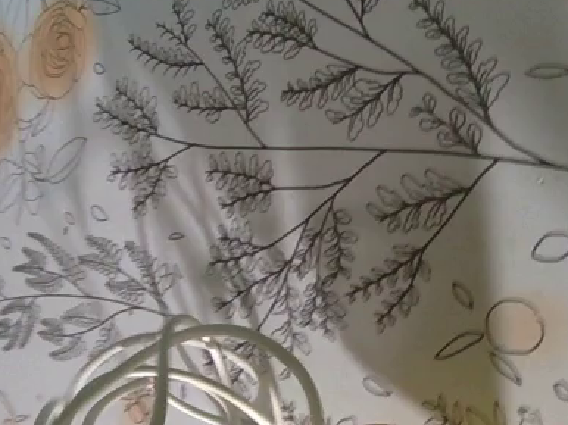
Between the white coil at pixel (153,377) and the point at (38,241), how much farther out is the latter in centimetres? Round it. 3 centimeters.
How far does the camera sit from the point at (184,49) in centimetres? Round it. 13 centimeters.
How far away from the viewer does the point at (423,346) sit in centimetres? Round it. 10 centimeters.
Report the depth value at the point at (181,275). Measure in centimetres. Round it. 13 centimeters.
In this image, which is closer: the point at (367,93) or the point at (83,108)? The point at (367,93).
